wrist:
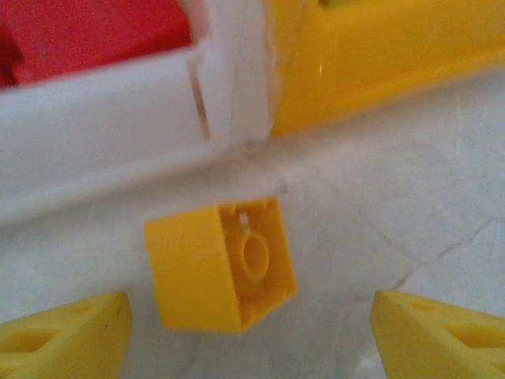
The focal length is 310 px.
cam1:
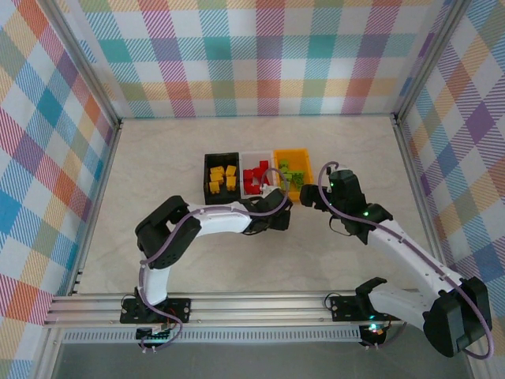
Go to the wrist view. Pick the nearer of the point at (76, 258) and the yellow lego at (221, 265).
yellow lego at (221, 265)
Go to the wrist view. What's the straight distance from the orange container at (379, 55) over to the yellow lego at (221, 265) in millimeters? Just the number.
60
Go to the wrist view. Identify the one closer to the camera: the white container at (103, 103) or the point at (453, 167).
white container at (103, 103)
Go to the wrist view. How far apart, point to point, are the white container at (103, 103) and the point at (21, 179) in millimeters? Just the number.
22
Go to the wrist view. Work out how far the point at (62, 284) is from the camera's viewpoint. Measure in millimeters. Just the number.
97
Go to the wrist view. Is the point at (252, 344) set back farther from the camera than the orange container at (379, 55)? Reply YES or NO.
YES
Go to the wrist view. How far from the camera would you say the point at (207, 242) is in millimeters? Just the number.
75
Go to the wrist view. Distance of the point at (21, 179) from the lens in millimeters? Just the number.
60
